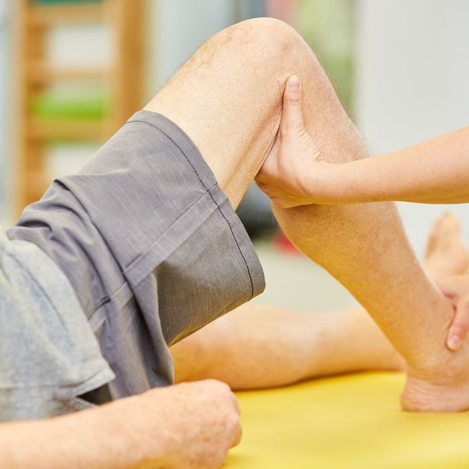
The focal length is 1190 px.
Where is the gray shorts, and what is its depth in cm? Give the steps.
Pixel: (144, 247)
Opposite edges: (128, 120), (168, 384)
Size in pixels = sqrt((168 - 128)**2 + (384 - 120)**2) = 267 px
True size ~ 39.0 cm
Depth = focal length * true size / size in pixels = 1190 * 39.0 / 267 = 173.8 cm
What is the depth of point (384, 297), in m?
2.003
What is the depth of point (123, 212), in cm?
172.8
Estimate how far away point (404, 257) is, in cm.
199.9
